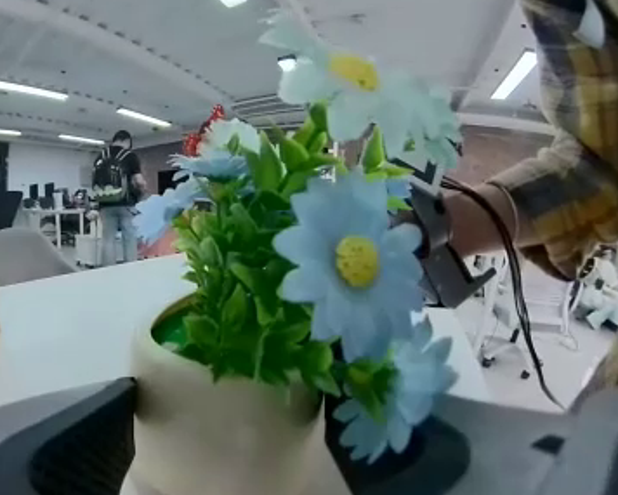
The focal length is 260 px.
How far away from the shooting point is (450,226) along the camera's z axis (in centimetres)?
20.7

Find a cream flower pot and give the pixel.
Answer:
(230,450)

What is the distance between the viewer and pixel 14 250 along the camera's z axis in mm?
555

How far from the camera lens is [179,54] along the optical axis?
2668mm

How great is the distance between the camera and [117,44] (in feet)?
6.505

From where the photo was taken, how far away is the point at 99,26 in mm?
1705

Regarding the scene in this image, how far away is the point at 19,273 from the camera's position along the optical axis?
0.561m

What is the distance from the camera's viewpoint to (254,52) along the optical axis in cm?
289.1

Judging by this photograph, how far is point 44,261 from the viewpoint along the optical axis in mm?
640
